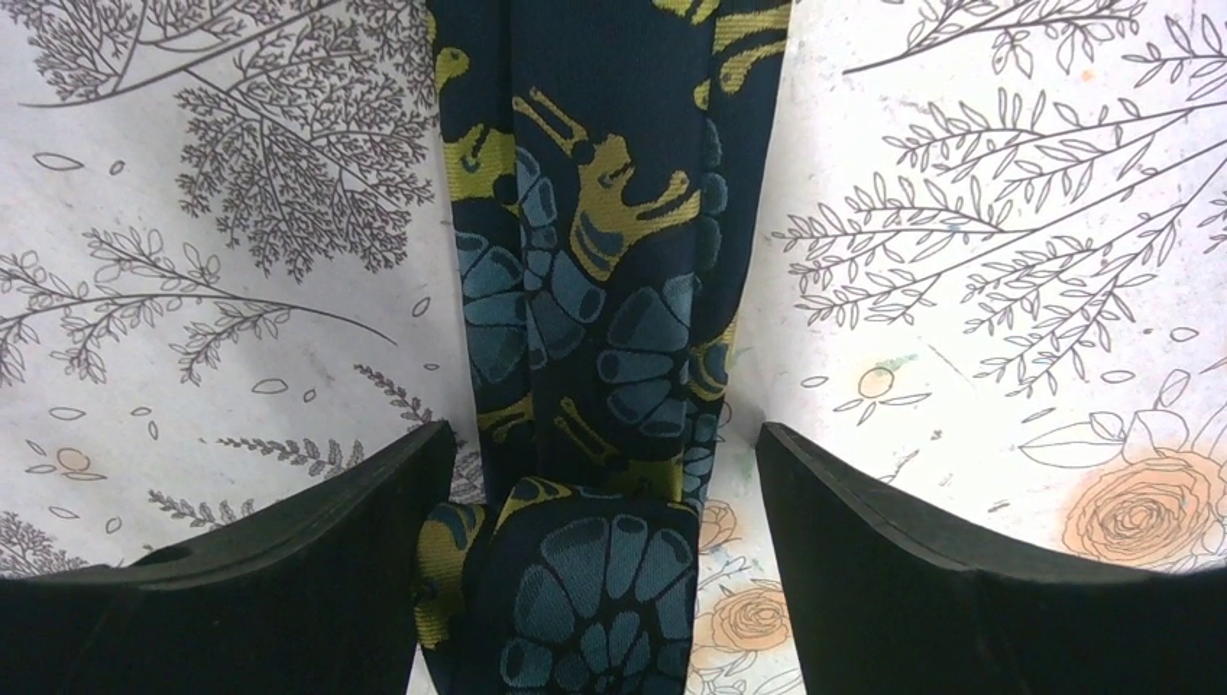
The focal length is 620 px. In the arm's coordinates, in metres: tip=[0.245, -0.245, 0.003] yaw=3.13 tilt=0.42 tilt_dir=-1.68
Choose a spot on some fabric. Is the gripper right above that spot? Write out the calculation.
Fabric: pixel (606, 100)
Going straight down, the gripper lands at: (607, 432)
Error right in the picture ≈ -0.001 m
Error up in the picture ≈ 0.075 m
Picture right, in the arm's axes = (cos(yaw), sin(yaw)) = (cos(3.13), sin(3.13)) = (-1.000, 0.012)
Picture up, in the arm's axes = (-sin(yaw), cos(yaw)) = (-0.012, -1.000)
Move = error right · picture right + error up · picture up = -0.001 · (-1.000, 0.012) + 0.075 · (-0.012, -1.000) = (0.000, -0.075) m
Target = tip + move = (0.245, -0.245) + (0.000, -0.075) = (0.245, -0.320) m
Distance to move = √(0.000² + (-0.075)²) = 0.075 m
Lined up (within 0.02 m)? 0.075 ≥ 0.02, so no
